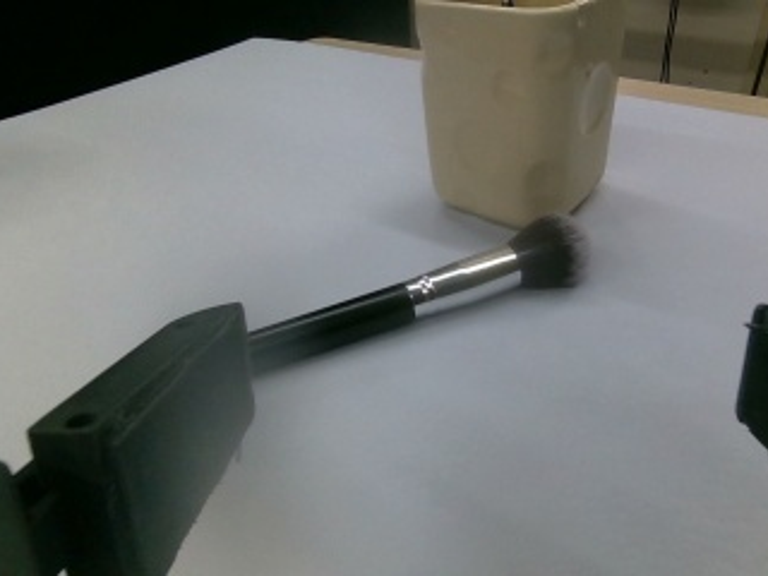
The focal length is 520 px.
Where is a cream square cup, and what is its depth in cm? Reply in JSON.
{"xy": [522, 61], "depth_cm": 21.7}
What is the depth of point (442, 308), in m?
0.234
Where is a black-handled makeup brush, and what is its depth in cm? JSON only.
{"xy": [543, 253], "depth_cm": 22.9}
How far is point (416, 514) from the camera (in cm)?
16.2
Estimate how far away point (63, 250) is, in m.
0.296
